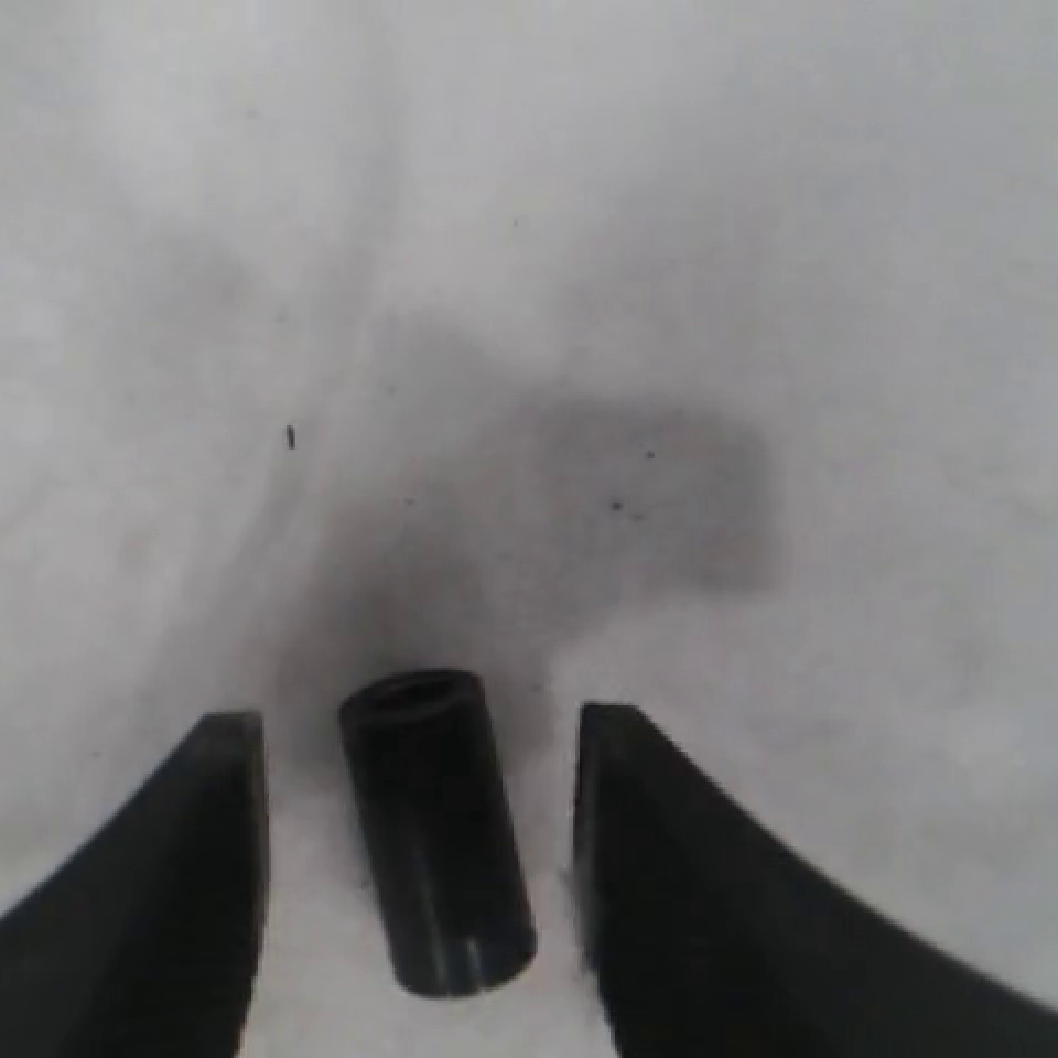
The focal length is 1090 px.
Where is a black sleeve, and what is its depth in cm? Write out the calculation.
Pixel: (435, 838)
Edge pixels: (368, 848), (510, 819)
Apparent span = sqrt((510 - 368)**2 + (848 - 819)**2) = 145 px
Actual span ~ 1.7 cm
Distance = focal length * actual span / apparent span = 1090 * 1.7 / 145 = 12.8 cm
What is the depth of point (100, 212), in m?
0.124
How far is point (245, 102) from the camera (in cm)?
12.6
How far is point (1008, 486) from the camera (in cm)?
14.9
